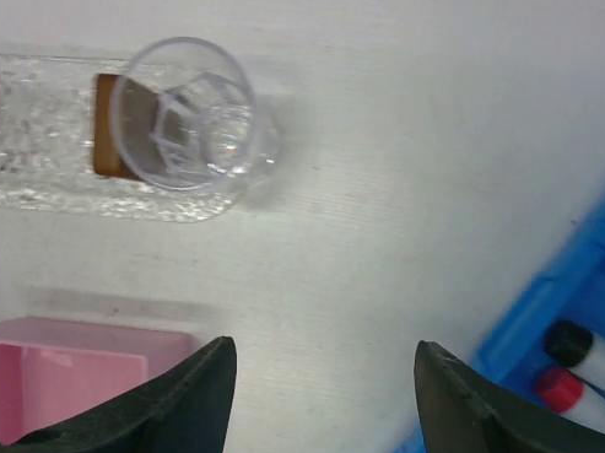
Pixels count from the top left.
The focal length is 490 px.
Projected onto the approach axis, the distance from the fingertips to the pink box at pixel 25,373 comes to 0.120 meters.
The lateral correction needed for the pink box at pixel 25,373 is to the left.
